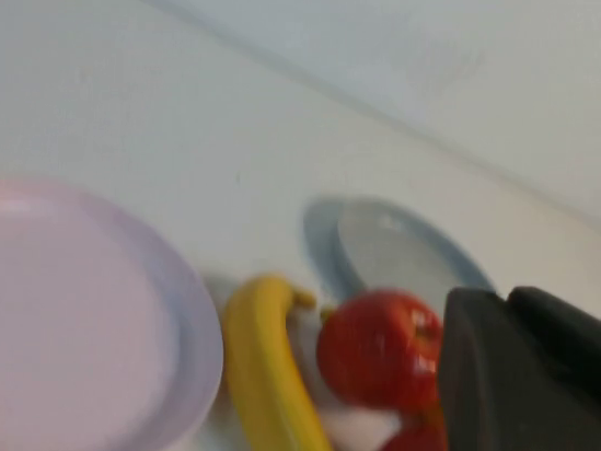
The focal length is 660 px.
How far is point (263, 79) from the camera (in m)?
0.78
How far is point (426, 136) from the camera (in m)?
0.85
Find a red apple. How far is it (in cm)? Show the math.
Location: (378, 349)
Opposite edges: (374, 407), (383, 290)
Apparent size = √((383 - 374)² + (407 - 290)²) = 117 px
Actual size ≈ 6.4 cm
Depth = focal length × actual size / apparent size = 660 × 6.4 / 117 = 36.1 cm
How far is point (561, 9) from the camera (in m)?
0.73
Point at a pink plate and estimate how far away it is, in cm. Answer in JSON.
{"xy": [115, 325], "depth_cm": 36.3}
